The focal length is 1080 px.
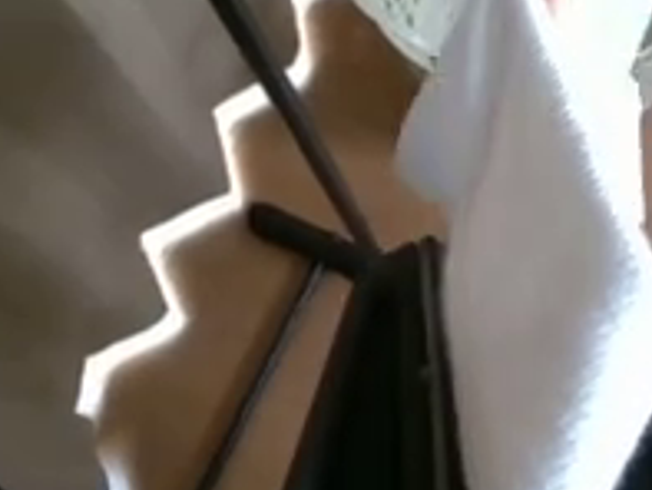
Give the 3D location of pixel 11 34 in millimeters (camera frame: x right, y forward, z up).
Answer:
(-258, 918, 172)

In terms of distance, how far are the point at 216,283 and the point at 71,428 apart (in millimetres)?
256

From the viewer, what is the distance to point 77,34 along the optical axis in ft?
3.275

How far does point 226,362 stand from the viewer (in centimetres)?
135.8

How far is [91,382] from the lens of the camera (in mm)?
1352

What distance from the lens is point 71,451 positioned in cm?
130.8

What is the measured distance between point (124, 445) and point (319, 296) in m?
0.309

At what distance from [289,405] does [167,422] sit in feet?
0.530

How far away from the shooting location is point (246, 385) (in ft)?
4.403

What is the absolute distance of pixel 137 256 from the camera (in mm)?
1312

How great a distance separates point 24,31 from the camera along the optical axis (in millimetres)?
929

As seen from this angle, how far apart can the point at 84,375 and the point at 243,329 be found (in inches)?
7.94

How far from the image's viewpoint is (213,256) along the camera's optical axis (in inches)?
55.36

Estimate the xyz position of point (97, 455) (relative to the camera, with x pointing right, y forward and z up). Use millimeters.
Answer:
(-286, 1357, -266)

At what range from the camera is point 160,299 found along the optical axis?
139.6 cm

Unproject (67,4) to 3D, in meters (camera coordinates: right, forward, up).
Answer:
(-0.222, 0.963, 0.206)
